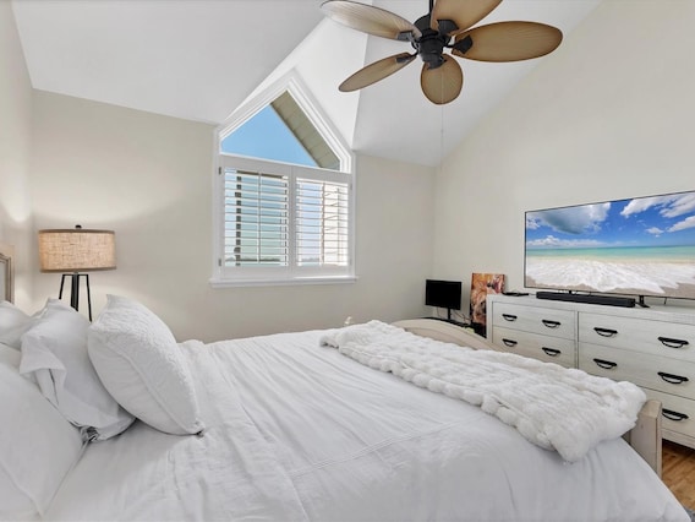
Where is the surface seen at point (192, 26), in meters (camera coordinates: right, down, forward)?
(-1.03, -1.56, 2.32)

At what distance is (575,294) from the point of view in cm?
272

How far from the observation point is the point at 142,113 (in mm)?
2663

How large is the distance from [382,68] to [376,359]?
1503 millimetres

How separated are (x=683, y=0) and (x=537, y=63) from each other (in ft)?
3.29

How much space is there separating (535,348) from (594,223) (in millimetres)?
1051

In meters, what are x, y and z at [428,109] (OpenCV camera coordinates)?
(0.81, -1.51, 3.53)

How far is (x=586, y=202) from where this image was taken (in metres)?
2.96

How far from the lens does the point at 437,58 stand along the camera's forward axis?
166 cm

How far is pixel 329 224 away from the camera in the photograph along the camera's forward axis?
11.8ft

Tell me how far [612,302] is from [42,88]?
13.5 feet

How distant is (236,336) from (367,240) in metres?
1.65

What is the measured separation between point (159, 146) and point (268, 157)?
0.92 meters

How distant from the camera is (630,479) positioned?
3.40 feet

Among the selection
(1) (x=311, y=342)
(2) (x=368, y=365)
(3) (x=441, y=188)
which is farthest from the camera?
(3) (x=441, y=188)

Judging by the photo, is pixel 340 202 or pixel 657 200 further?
pixel 340 202

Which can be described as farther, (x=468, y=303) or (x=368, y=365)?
(x=468, y=303)

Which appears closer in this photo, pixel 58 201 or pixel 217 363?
pixel 217 363

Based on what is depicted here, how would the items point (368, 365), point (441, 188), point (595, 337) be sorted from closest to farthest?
point (368, 365), point (595, 337), point (441, 188)

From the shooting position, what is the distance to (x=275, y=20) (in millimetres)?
2425

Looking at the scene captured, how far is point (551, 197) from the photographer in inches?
125

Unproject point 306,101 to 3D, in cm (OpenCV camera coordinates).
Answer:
(-42, -162, 356)

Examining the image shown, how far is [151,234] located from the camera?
106 inches
